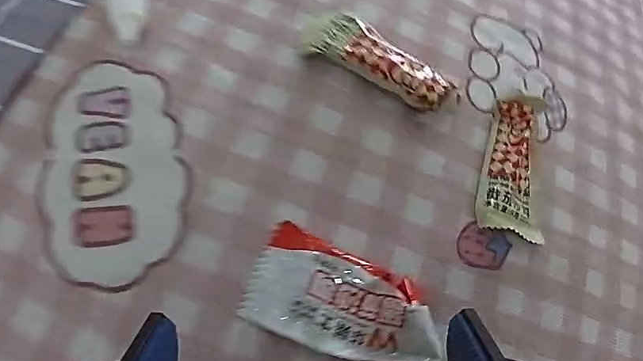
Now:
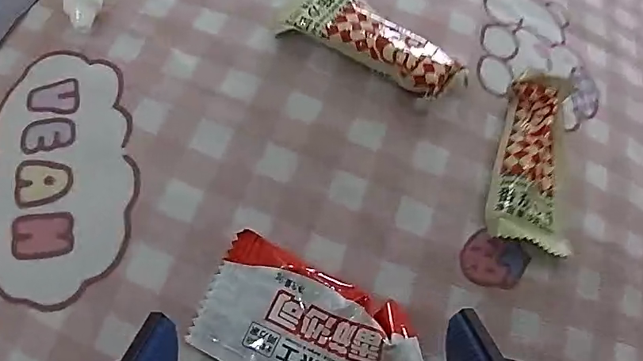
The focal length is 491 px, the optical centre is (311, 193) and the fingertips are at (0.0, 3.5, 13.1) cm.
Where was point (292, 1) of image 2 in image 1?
[312, 26]
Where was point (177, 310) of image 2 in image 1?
[230, 288]
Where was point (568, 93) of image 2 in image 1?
[542, 109]
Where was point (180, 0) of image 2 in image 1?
[212, 19]
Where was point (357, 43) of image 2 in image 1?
[370, 66]
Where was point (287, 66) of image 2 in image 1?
[311, 82]
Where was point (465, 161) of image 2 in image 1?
[458, 165]
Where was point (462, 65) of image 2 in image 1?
[455, 85]
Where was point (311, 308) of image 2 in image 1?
[343, 283]
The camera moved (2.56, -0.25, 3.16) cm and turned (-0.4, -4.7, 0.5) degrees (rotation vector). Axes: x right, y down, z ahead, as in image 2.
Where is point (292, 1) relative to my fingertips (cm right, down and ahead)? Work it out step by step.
Match in image 1: (312, 26)
Lens distortion: small
Corrected for the turn = (312, 26) rotated by (0.4, 4.7, -0.5) degrees = (351, 21)
Disparity in x = 351 - 292 = 59 px
Pixels from centre = 351 - 311 = 40 px
Depth = (focal length * move right - pixels from centre * move ahead) / disparity = (491 * 2.56 - 40 * 3.16) / 59 = (1256.96 - 126.4) / 59 = 1130.56 / 59 = 19.2 cm
Right of the camera: about -0.8 cm
Down from the camera: about -7.9 cm
Offset = (right, down, depth) - fingertips = (-0.8, -7.9, 19.2) - (0.0, 3.5, 13.1) = (-0.8, -11.4, 6.1) cm
Between the fingers? no
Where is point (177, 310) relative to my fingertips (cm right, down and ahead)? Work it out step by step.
Match in image 1: (230, 288)
Lens distortion: small
Corrected for the turn = (230, 288) rotated by (0.4, 4.7, -0.5) degrees = (272, 284)
Disparity in x = 272 - 177 = 95 px
Pixels from centre = 272 - 311 = -39 px
Depth = (focal length * move right - pixels from centre * move ahead) / disparity = (491 * 2.56 - (-39) * 3.16) / 95 = (1256.96 - (-123.24)) / 95 = 1380.2 / 95 = 14.5 cm
Right of the camera: about -4.2 cm
Down from the camera: about 3.6 cm
Offset = (right, down, depth) - fingertips = (-4.2, 3.6, 14.5) - (0.0, 3.5, 13.1) = (-4.2, 0.1, 1.4) cm
Between the fingers? maybe
